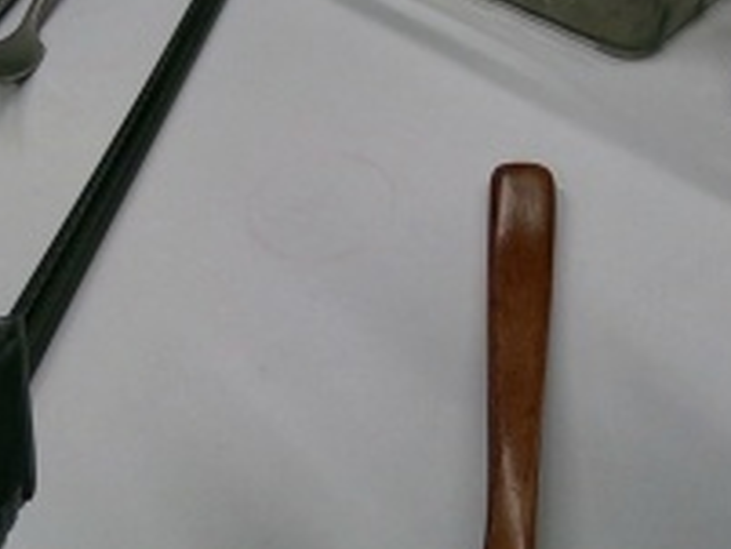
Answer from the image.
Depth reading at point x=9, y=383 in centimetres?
7.6
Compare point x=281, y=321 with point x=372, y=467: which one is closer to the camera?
point x=372, y=467
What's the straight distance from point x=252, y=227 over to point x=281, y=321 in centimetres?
3.2
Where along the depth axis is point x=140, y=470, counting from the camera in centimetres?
16.1
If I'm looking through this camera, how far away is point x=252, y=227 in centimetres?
20.3
